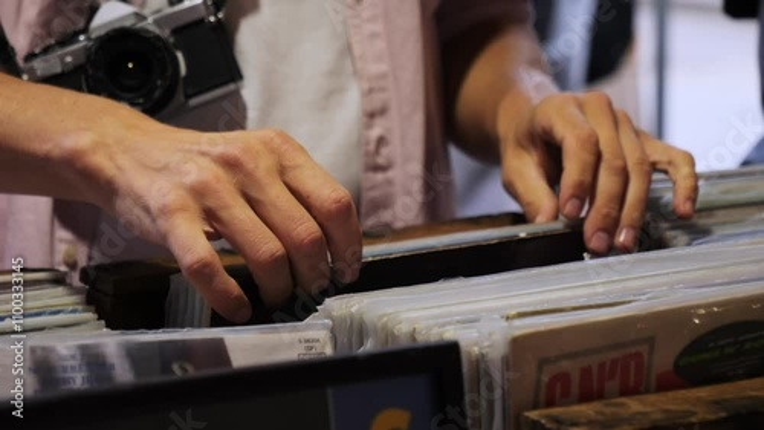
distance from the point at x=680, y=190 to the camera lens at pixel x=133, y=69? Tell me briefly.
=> About 35.4 cm, straight-line.
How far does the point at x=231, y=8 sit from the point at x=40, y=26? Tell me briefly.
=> Estimated: 12.7 cm.
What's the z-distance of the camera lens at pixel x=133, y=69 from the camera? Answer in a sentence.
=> The camera is 104.9 cm from the camera lens at pixel x=133, y=69.
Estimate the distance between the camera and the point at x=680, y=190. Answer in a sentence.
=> It's about 94.5 cm away.
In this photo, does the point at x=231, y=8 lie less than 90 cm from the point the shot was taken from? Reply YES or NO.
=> NO.
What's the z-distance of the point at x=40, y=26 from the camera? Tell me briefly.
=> Somewhere near 105.8 cm.
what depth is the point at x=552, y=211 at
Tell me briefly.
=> About 99.8 cm from the camera.
